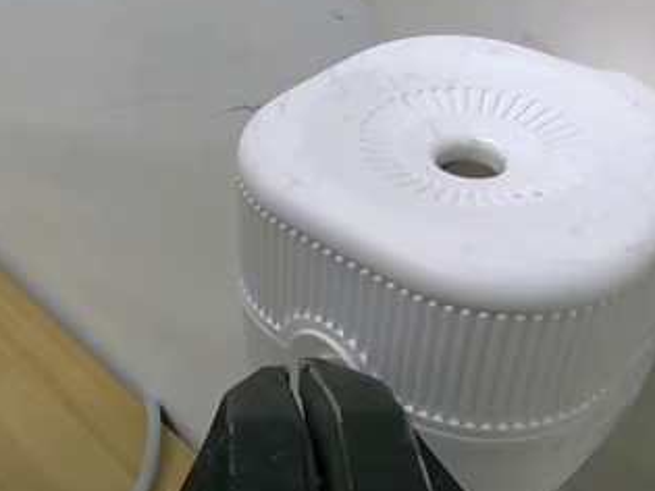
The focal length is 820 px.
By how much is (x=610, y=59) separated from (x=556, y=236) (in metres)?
0.05

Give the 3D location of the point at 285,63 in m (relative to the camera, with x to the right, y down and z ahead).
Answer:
(-0.013, -0.053, 0.240)

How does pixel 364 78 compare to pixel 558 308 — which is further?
pixel 364 78

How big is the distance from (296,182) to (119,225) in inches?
10.97

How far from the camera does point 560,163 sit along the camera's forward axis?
11.2cm

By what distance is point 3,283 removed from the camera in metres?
0.51

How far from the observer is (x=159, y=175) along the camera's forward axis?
0.32m

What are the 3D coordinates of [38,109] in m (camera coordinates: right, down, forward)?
(-0.141, -0.066, 0.387)

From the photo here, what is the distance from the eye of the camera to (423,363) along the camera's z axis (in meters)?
0.10

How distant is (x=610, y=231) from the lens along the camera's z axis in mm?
100

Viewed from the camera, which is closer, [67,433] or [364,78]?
[364,78]

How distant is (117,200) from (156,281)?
0.133 ft

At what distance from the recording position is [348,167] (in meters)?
0.11

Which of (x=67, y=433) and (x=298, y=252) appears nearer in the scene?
(x=298, y=252)

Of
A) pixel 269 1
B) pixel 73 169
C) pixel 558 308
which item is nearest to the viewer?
pixel 558 308

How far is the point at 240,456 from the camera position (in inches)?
2.83

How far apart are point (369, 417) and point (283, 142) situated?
44 mm

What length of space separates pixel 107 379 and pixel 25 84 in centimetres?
16.0

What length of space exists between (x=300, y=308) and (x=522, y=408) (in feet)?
0.10

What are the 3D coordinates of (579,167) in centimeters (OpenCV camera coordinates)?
(3.2, -1.0, 11.1)

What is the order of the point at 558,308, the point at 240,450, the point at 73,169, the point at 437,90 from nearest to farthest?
the point at 240,450 → the point at 558,308 → the point at 437,90 → the point at 73,169

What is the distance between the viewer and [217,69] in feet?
0.88

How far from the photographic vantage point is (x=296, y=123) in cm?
11.5
